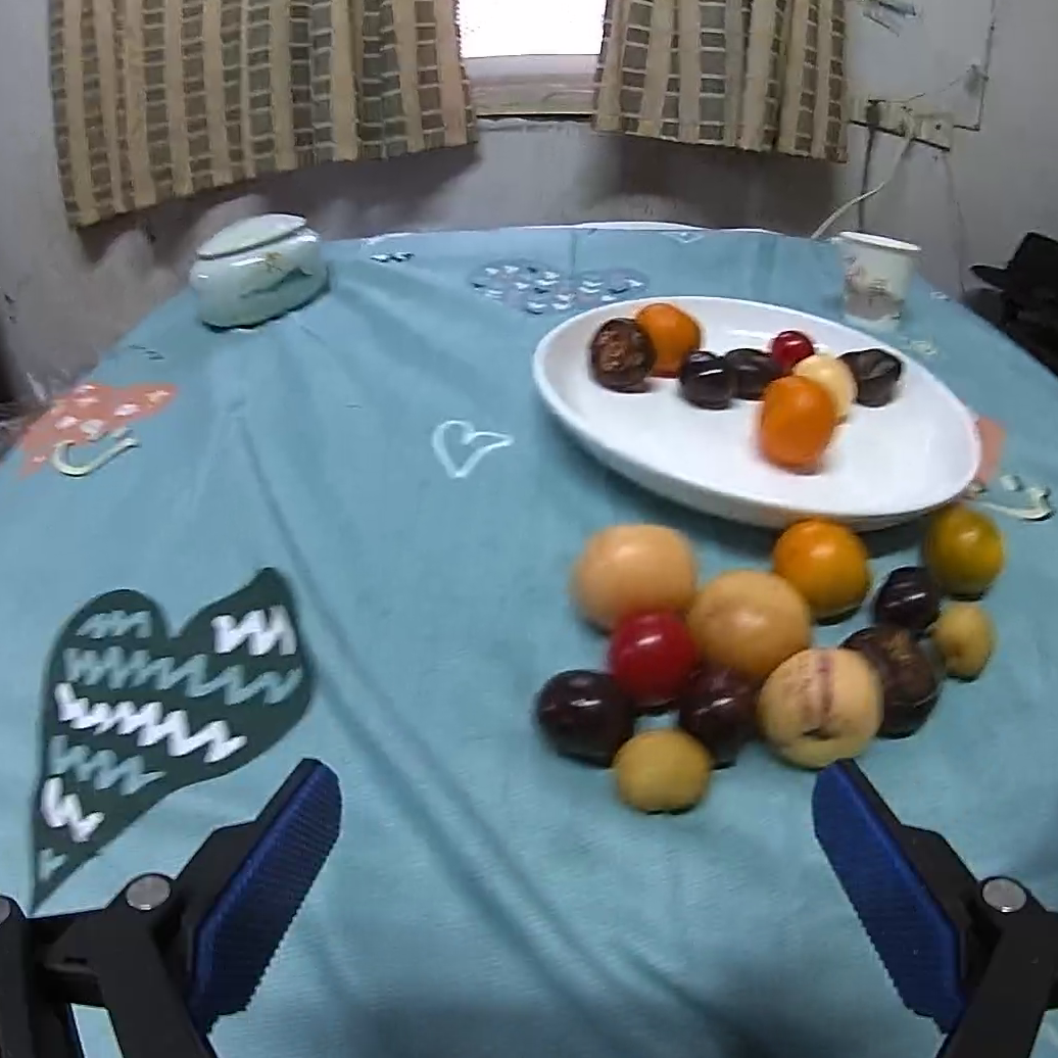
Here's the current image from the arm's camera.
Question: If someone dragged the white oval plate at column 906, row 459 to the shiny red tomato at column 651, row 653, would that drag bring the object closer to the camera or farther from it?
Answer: Closer

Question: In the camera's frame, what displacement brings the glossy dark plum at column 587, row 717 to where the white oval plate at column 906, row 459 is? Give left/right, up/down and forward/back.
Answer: Right by 186 mm; up by 113 mm; forward by 134 mm

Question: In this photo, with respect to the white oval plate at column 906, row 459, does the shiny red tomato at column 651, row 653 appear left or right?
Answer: Left

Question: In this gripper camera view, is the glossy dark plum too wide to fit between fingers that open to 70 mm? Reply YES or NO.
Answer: NO

